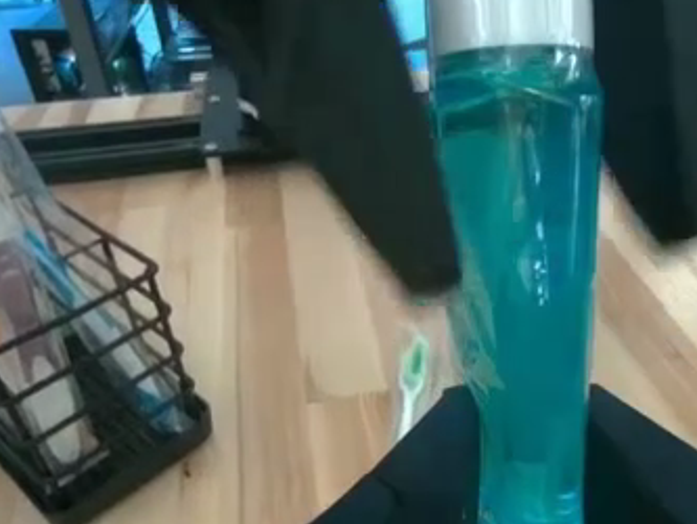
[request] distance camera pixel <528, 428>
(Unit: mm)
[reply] 86
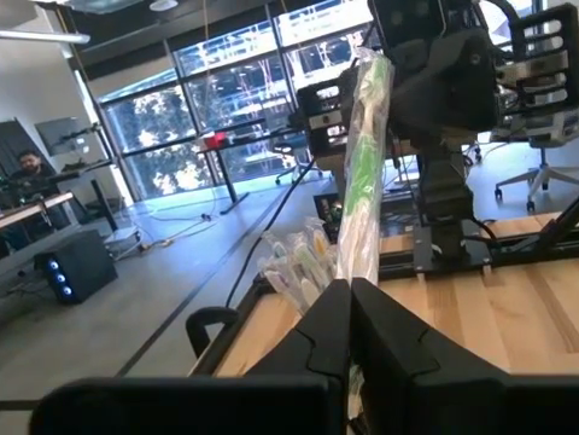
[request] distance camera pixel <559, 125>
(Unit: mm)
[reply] 2398
